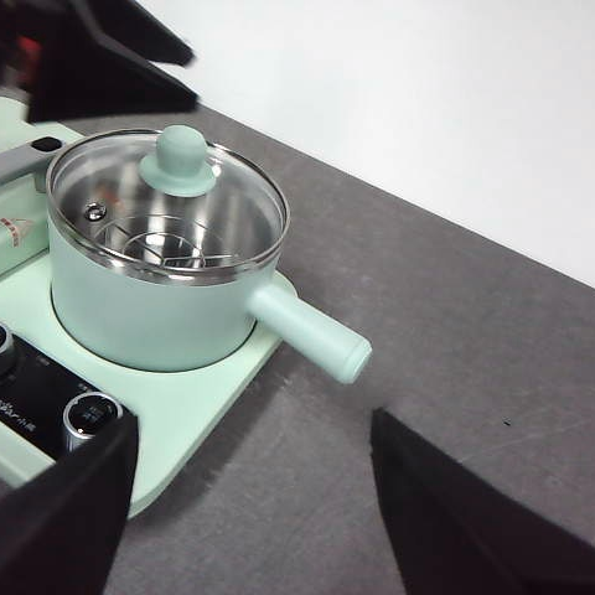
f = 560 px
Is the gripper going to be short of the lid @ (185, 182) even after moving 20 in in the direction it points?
No.

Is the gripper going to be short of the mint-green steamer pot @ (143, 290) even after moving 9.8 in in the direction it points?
No.

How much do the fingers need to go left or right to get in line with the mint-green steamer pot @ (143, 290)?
It comes to 6.4 cm left.

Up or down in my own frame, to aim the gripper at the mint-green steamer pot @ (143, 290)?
You'd move down.

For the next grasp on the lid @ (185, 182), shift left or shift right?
Looks like left.

